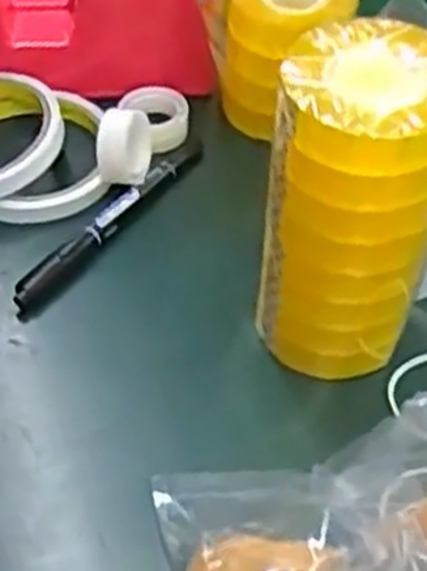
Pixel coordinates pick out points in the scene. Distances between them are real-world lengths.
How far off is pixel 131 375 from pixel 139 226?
0.076m

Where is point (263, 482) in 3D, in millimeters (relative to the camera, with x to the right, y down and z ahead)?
(18, 72, 354)

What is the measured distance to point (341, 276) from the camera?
0.373 metres

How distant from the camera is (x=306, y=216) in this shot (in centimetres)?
35.6

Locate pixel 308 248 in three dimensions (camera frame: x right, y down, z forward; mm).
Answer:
(36, -14, 369)

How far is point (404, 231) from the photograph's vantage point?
35.5 centimetres

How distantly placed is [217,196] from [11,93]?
120mm

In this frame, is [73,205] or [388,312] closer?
[388,312]

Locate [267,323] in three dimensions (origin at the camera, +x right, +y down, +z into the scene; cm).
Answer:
(2.3, 1.7, 42.0)

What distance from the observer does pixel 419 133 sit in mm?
319

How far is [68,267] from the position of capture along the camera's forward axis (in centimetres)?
44.7

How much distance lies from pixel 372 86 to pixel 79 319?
17.6 centimetres

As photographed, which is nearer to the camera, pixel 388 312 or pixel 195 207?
pixel 388 312

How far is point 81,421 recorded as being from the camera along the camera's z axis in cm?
40.4

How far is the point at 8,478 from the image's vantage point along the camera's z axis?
14.86 inches

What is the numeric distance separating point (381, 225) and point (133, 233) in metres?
0.150

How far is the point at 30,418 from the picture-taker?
39.9 centimetres

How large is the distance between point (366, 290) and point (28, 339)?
15.1 centimetres

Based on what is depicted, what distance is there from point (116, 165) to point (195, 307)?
8.3cm

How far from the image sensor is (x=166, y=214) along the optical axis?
46.8 cm
